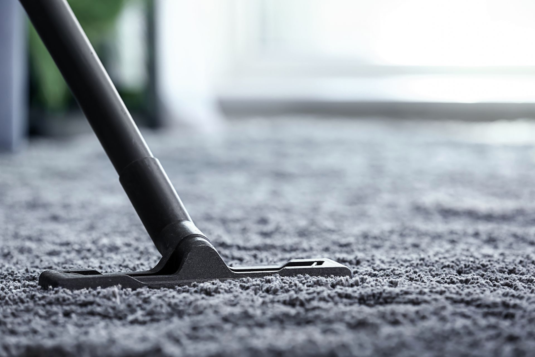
**Question:** how long the vacuum cleaner nozzle seen at x=189, y=268 is? A rough figure will do. Answer in a sentence.
**Answer:** That's around 26 cm.

